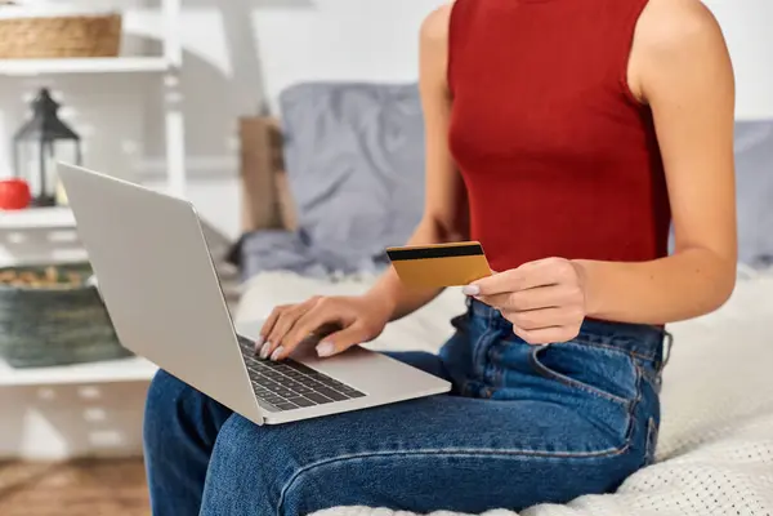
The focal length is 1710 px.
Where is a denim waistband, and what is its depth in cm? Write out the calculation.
Pixel: (598, 332)
Opposite edges: (469, 308), (668, 345)
Apparent size = sqrt((668 - 469)^2 + (345 - 308)^2) = 202 px
True size ≈ 21.1 cm
Depth = focal length * true size / apparent size = 1710 * 21.1 / 202 = 178.6 cm
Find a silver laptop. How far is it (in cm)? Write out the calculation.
Pixel: (197, 311)
Opposite edges: (58, 168), (363, 408)
Apparent size = sqrt((363 - 58)^2 + (408 - 168)^2) = 388 px
True size ≈ 38.7 cm
Depth = focal length * true size / apparent size = 1710 * 38.7 / 388 = 170.6 cm
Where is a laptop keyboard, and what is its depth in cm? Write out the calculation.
Pixel: (293, 383)
Opposite edges: (248, 369), (362, 396)
Apparent size = sqrt((362 - 248)^2 + (396 - 369)^2) = 117 px
True size ≈ 11.9 cm
Depth = focal length * true size / apparent size = 1710 * 11.9 / 117 = 173.9 cm
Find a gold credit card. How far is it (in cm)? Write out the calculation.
Pixel: (439, 265)
Opposite edges: (392, 265), (487, 263)
Apparent size = sqrt((487 - 392)^2 + (265 - 263)^2) = 95 px
True size ≈ 8.6 cm
Depth = focal length * true size / apparent size = 1710 * 8.6 / 95 = 154.8 cm
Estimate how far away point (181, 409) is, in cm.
188.5
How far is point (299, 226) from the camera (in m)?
3.107
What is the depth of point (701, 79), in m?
1.741
